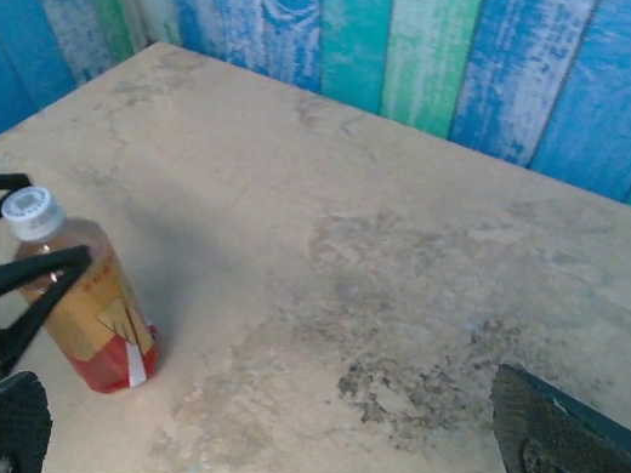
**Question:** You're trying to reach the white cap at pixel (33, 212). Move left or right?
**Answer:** Left

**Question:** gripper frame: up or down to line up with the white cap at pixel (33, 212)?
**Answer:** Down

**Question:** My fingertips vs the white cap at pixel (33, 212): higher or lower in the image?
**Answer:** Lower

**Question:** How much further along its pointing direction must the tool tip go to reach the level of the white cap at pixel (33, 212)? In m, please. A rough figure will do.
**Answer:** 0.18 meters

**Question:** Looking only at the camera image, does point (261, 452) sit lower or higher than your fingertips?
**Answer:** Lower

